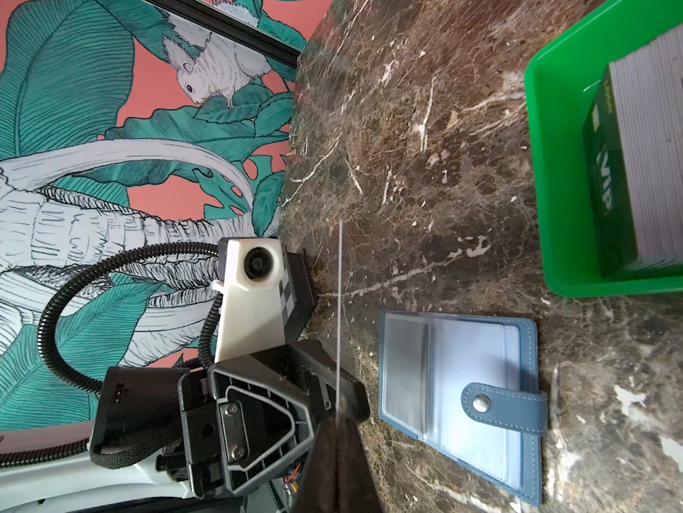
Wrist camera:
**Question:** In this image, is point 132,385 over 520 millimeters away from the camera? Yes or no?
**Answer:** No.

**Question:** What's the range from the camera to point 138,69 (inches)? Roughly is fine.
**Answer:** 25 inches.

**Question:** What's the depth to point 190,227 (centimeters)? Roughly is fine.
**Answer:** Around 67 centimeters.

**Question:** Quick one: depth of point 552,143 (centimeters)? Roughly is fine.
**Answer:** The camera is 17 centimeters from point 552,143.

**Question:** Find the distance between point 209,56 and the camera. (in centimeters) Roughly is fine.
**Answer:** The camera is 70 centimeters from point 209,56.

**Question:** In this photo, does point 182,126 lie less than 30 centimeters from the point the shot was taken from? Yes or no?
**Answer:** No.

